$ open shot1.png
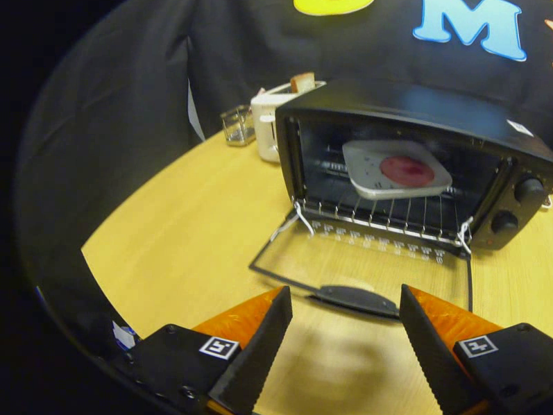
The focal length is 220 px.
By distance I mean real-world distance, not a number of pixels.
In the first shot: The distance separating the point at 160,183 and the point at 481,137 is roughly 61cm.
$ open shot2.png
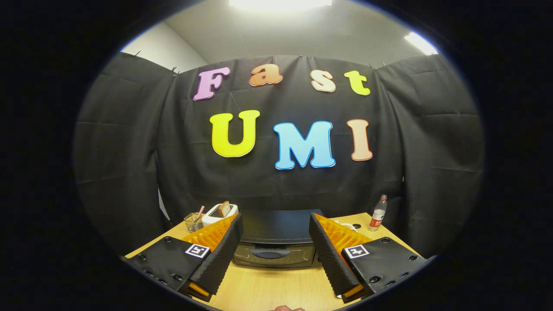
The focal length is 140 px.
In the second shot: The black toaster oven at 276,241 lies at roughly 29cm from the camera.
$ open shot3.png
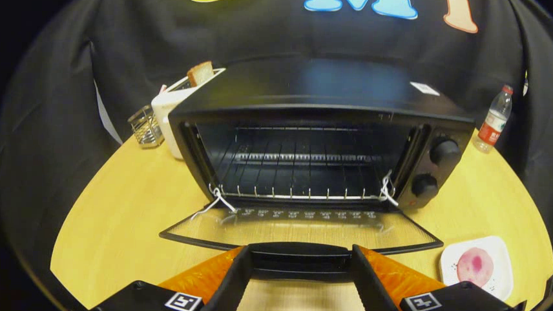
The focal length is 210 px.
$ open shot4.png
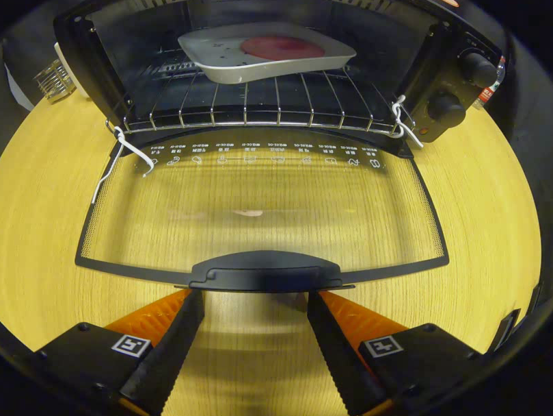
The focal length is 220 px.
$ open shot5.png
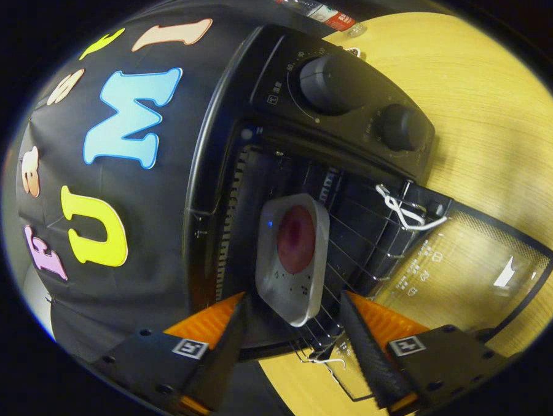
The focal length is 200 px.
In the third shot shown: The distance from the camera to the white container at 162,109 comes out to 32cm.
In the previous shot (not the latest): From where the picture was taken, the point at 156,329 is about 8cm away.
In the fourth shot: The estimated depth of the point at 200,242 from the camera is 15cm.
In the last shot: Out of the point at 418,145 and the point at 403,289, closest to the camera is the point at 418,145.
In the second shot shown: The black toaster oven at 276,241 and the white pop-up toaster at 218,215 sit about 33cm from each other.
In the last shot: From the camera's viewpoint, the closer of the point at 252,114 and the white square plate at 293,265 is the point at 252,114.
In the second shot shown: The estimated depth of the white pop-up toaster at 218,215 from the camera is 50cm.
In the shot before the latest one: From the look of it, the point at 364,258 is 15cm from the camera.
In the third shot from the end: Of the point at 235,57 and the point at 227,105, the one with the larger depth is the point at 235,57.
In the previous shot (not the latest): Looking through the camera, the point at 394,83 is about 14cm away.
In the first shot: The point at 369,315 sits 19cm from the camera.
